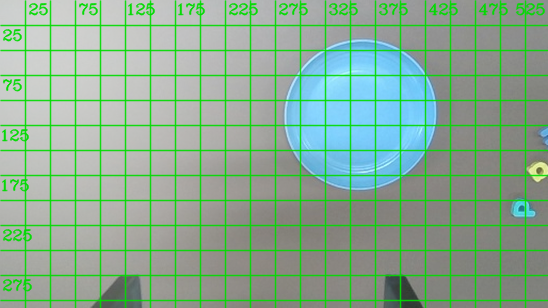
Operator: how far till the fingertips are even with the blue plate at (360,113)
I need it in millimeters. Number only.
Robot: 395
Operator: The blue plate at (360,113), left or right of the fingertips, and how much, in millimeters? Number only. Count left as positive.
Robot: -104
